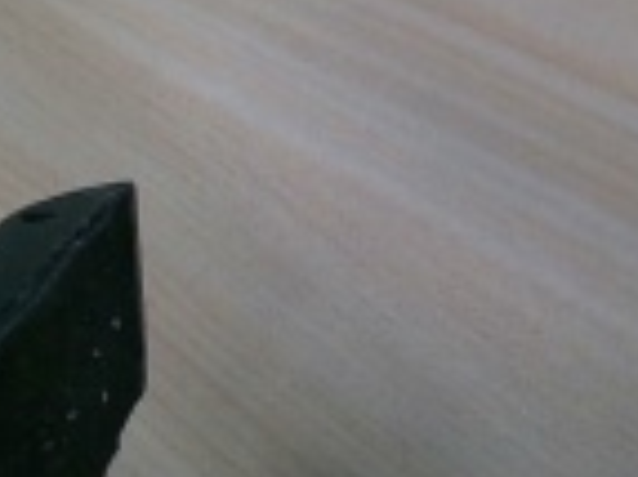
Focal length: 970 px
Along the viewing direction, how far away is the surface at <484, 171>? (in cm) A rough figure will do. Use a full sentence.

The distance between the lens and the surface at <484, 171> is 14 centimetres.

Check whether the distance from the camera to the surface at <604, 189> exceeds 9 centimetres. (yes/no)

Yes.

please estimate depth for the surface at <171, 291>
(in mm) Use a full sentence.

The depth of the surface at <171, 291> is 141 millimetres.

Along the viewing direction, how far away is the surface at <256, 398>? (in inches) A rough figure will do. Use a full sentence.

In camera coordinates, the surface at <256, 398> has a depth of 5 inches.

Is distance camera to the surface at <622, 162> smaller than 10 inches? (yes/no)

Yes.

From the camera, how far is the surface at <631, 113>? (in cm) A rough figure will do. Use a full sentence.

The surface at <631, 113> has a depth from the camera of 15 centimetres.

